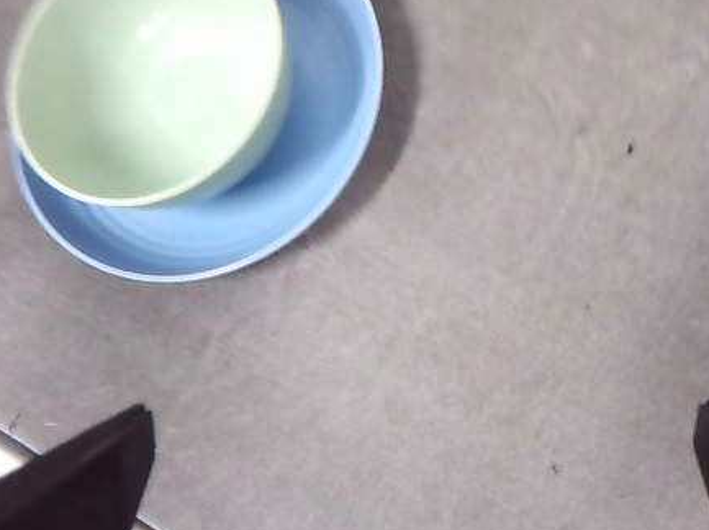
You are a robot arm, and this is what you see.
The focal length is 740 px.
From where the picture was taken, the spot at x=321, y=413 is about 348mm away.
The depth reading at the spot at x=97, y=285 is 399mm.
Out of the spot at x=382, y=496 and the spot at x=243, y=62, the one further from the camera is the spot at x=243, y=62.
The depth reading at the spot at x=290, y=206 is 368mm.
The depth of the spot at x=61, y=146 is 374mm.
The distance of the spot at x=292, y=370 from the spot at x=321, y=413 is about 25mm.
